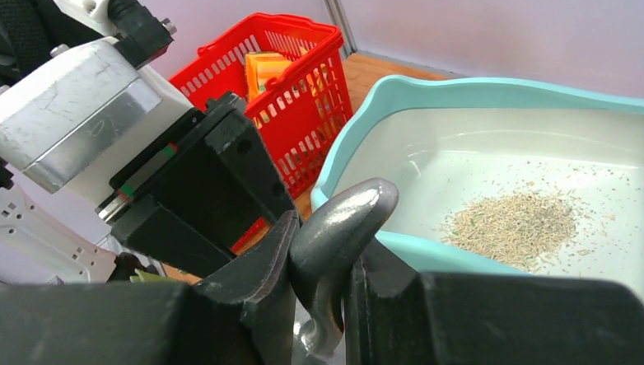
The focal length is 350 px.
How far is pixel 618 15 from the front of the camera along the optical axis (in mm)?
486

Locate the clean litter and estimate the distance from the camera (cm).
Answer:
(512,222), 50.0 cm

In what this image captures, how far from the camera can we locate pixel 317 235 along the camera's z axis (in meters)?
0.087

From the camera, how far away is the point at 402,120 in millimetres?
611

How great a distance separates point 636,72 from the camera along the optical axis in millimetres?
516

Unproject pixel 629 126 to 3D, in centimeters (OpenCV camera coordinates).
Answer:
(39.1, -7.1, 44.8)

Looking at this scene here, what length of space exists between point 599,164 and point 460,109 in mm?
207

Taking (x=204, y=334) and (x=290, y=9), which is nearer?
(x=204, y=334)

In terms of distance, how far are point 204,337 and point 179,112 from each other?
0.128 meters

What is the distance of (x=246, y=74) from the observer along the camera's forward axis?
77.4 cm

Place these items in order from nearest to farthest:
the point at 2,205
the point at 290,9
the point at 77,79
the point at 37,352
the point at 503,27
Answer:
1. the point at 37,352
2. the point at 77,79
3. the point at 2,205
4. the point at 503,27
5. the point at 290,9

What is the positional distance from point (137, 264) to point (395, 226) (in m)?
0.438

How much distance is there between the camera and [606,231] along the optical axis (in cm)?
44.9

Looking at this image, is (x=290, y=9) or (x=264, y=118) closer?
(x=264, y=118)

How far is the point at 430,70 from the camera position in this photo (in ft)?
2.665

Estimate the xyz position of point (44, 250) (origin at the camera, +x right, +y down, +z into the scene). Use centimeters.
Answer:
(-37.0, 9.0, 46.4)

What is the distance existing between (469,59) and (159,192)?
0.746 meters

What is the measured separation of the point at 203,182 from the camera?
165 millimetres
